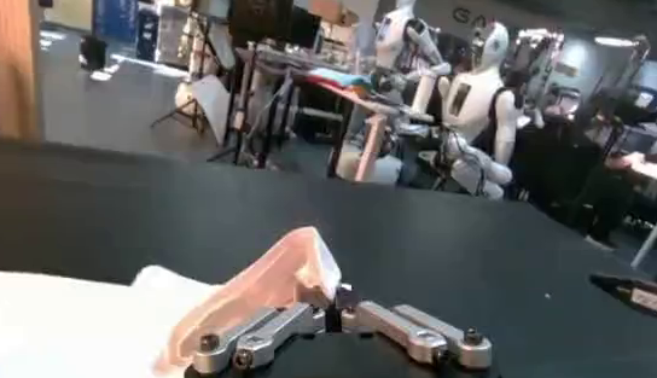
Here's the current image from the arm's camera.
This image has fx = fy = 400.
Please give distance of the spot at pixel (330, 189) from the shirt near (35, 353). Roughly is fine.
18 inches.
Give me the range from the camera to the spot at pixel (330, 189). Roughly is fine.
25 inches.
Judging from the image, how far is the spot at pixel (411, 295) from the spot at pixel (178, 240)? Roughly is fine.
10 inches.
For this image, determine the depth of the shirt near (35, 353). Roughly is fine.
9 inches.
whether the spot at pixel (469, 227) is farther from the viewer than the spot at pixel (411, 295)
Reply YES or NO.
YES.
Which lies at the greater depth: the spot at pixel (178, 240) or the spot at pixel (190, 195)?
The spot at pixel (190, 195).
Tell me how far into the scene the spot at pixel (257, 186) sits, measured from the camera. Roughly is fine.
23 inches.
